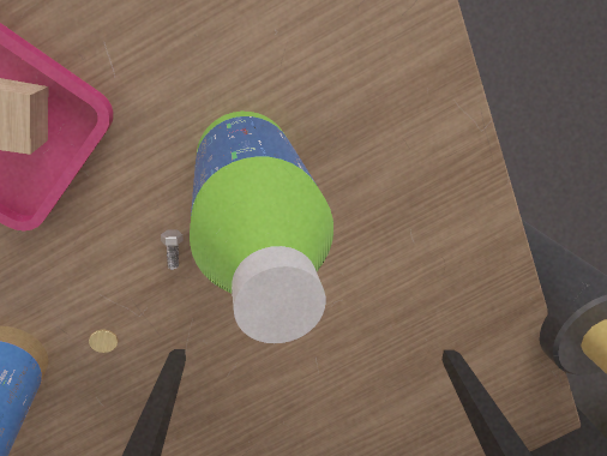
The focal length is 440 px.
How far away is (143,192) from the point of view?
277 millimetres

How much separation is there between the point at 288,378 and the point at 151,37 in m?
0.279

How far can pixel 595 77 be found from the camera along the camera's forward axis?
102.4cm

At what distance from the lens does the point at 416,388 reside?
40.9 centimetres

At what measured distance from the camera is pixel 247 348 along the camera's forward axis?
1.150 ft

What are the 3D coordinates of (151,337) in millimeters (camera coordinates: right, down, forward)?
(-115, 82, 328)

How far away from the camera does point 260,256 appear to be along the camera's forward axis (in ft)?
0.467

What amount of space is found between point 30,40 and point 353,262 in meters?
0.249

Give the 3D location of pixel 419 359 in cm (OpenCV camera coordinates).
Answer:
(10.1, 11.4, 39.3)

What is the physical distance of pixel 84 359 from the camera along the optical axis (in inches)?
12.80

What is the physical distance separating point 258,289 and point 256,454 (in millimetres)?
330

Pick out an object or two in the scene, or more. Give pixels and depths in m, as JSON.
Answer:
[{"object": "coin", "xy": [103, 341], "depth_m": 0.319}, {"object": "bottle", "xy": [259, 227], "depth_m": 0.155}, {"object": "block", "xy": [10, 115], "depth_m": 0.213}, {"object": "bolt", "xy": [172, 247], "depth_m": 0.288}]

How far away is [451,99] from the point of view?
29.0 cm

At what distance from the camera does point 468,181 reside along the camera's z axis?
1.055ft

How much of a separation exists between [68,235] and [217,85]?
13.8 cm
